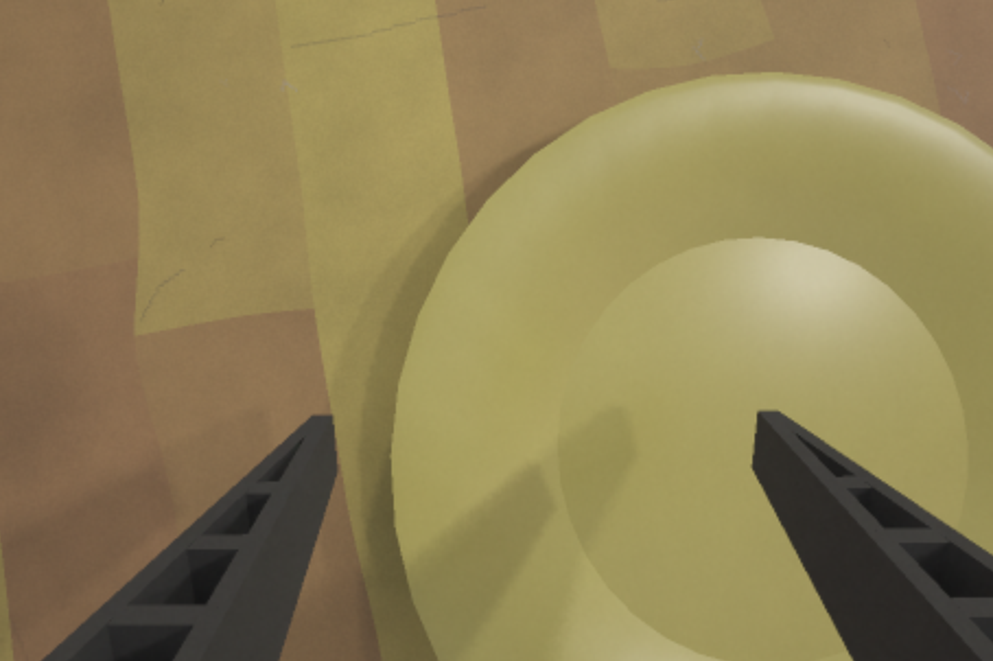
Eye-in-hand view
- find the forward offset of the plate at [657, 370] from the fingertips along the gripper's axis
A rough figure will do.
- 39 millimeters
- find the forward offset of the point at [3, 596] from the fingertips along the gripper's axis
A rough figure will do.
- 15 millimeters
- find the forward offset of the point at [421, 156] from the fingertips along the gripper's axis
A rough figure will do.
- 62 millimeters
- On which side, left or right, of the fingers is the plate?
- Right
- Is the point at [421, 156] positioned to the left or right of the gripper in this frame?
- Left
- What's the lateral misalignment of the point at [3, 596] relative to the jaws? A rough figure will do.
- 135 millimeters to the left
